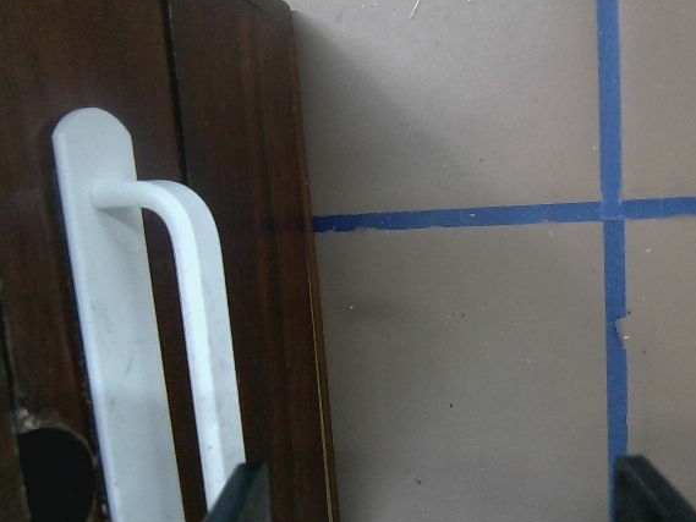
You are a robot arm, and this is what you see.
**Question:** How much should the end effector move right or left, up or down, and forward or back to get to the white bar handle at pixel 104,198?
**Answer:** Left: 9.4 cm, then up: 7.7 cm, then forward: 0.8 cm.

